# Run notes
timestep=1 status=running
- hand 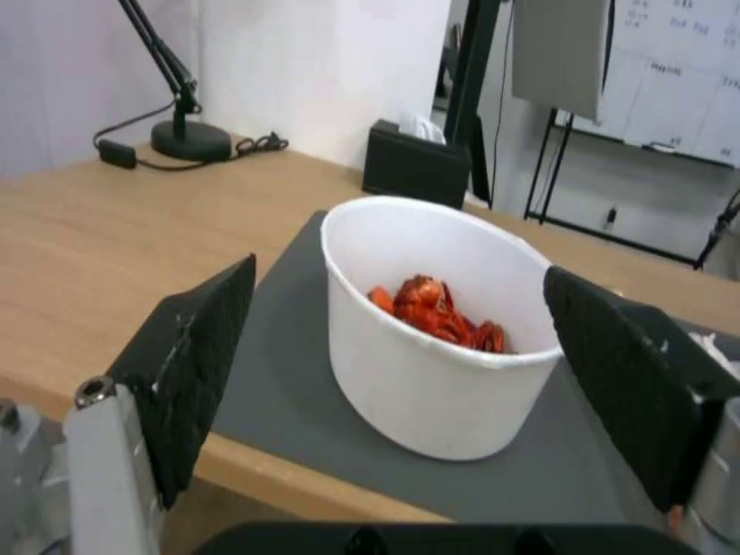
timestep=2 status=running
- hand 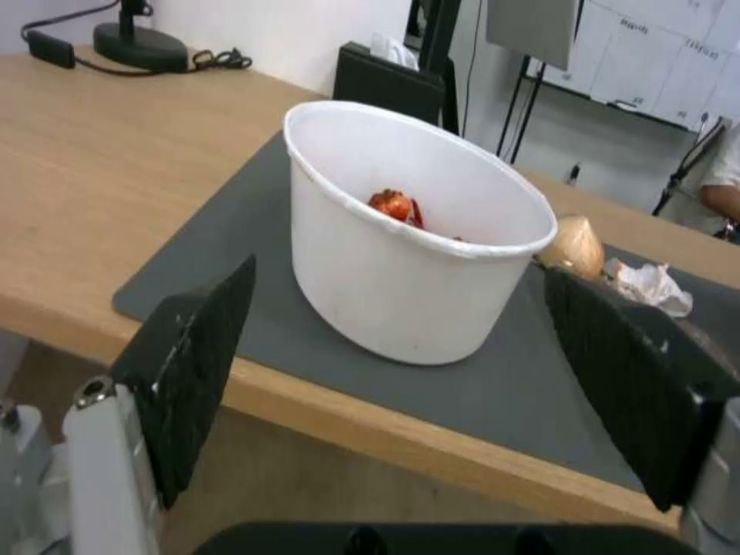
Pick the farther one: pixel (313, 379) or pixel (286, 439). pixel (286, 439)
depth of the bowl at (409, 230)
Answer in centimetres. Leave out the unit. 23.0
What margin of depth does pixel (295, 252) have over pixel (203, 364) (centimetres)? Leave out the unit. 21.6
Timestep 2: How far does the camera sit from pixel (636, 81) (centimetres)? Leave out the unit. 249.5
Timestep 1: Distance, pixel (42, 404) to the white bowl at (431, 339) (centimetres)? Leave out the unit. 30.2
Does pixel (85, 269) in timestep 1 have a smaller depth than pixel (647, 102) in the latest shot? yes
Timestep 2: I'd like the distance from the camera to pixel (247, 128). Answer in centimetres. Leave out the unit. 56.0
